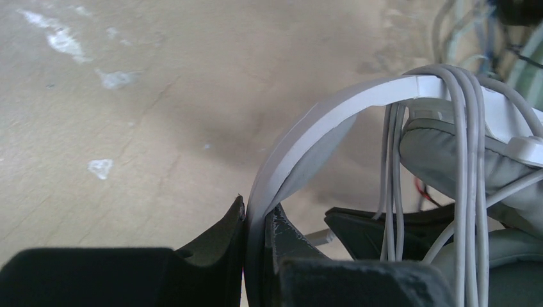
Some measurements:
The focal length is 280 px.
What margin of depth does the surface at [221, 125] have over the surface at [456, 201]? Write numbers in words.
Thirteen centimetres

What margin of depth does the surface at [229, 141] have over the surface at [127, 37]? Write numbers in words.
Six centimetres

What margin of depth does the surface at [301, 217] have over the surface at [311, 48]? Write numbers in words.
Six centimetres

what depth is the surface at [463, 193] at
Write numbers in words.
Eleven centimetres

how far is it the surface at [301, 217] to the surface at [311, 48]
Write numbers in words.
Nineteen centimetres

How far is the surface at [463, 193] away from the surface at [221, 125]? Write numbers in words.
Nineteen centimetres

